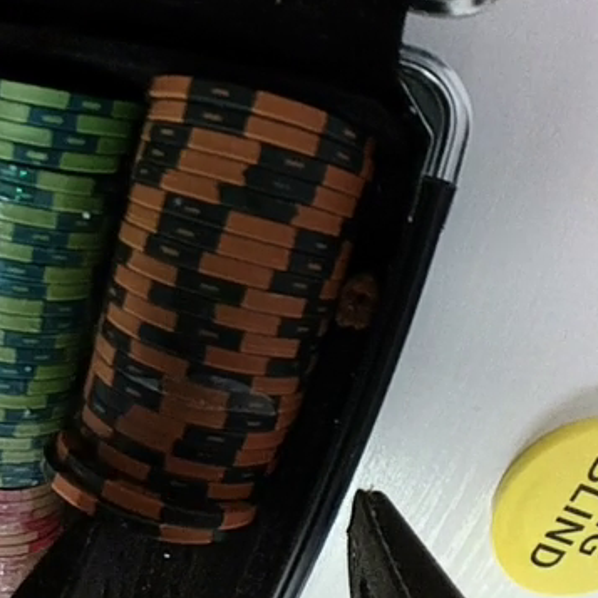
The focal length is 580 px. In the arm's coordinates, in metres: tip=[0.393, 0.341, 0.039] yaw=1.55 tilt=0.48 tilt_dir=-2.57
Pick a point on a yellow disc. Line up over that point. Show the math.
Yellow disc: pixel (588, 500)
Going straight down, the gripper lands at: (232, 525)
Offset right in the picture ≈ 0.075 m
Offset up in the picture ≈ -0.013 m (as if seen from straight overhead; perspective puts the point's pixel above the landing spot)
Picture right, in the arm's axes = (cos(yaw), sin(yaw)) = (cos(1.55), sin(1.55)) = (0.021, 1.000)
Picture up, in the arm's axes = (-sin(yaw), cos(yaw)) = (-1.000, 0.021)
Move = offset right × picture right + offset up × picture up = 0.075 × (0.021, 1.000) + (-0.013) × (-1.000, 0.021) = (0.015, 0.075) m
Goal = tip + move = (0.393, 0.341) + (0.015, 0.075) = (0.408, 0.416) m
Distance to move = √(0.015² + 0.075²) = 0.076 m
Lined up to begin with (within 0.02 m)? 0.076 ≥ 0.02, so no
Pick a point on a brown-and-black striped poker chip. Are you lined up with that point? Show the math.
Brown-and-black striped poker chip: pixel (186, 159)
Going straight down, the gripper lands at: (232, 525)
Offset right in the picture ≈ -0.003 m
Offset up in the picture ≈ 0.063 m
Picture right, in the arm's axes = (cos(yaw), sin(yaw)) = (cos(1.55), sin(1.55)) = (0.021, 1.000)
Picture up, in the arm's axes = (-sin(yaw), cos(yaw)) = (-1.000, 0.021)
Move = offset right × picture right + offset up × picture up = -0.003 × (0.021, 1.000) + 0.063 × (-1.000, 0.021) = (-0.063, -0.002) m
Goal = tip + move = (0.393, 0.341) + (-0.063, -0.002) = (0.330, 0.339) m
Distance to move = √((-0.063)² + (-0.002)²) = 0.063 m
Lined up (within 0.02 m)? 0.063 ≥ 0.02, so no
